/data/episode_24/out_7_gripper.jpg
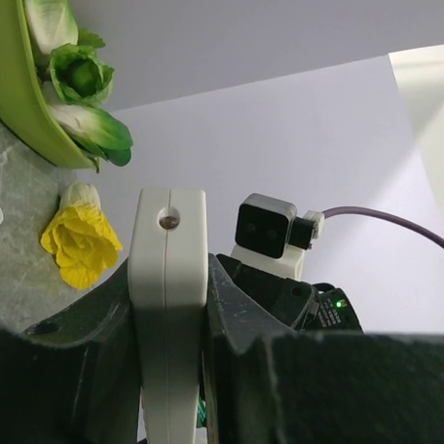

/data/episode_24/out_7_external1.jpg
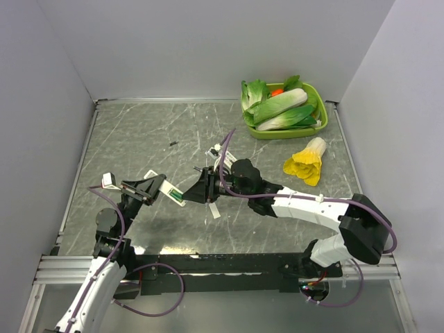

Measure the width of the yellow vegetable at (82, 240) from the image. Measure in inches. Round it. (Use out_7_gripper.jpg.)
4
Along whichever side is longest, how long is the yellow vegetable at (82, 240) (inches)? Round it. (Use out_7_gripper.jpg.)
6
